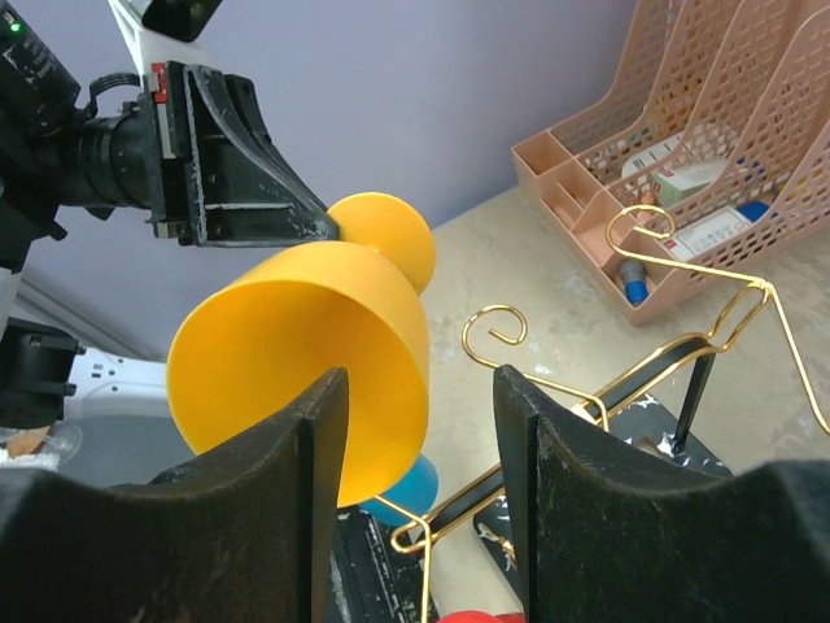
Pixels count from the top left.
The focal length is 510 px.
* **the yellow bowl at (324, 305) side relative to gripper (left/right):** left
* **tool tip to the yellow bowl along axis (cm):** 2
